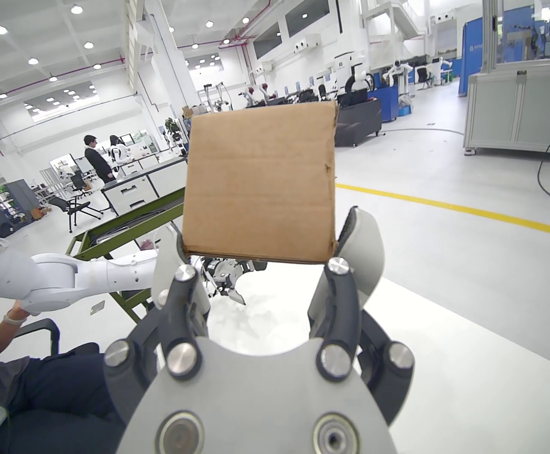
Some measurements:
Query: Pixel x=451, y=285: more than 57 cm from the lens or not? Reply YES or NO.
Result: YES
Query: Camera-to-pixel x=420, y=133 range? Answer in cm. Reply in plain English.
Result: Close to 299.3 cm.
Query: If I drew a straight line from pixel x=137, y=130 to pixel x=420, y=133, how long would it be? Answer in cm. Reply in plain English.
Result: Just about 673.1 cm.
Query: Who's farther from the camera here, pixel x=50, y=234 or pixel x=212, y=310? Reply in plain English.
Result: Pixel x=50, y=234 is deeper.
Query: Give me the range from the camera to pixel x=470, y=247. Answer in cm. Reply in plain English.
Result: Roughly 116.8 cm.
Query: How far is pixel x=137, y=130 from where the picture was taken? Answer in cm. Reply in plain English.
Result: 571.4 cm.
